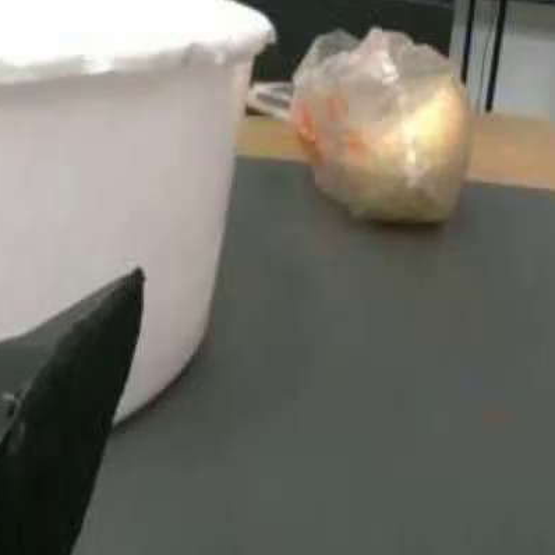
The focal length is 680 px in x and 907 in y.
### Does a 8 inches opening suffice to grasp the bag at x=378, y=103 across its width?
Yes

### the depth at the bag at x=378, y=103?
I'd say 14.3 inches.

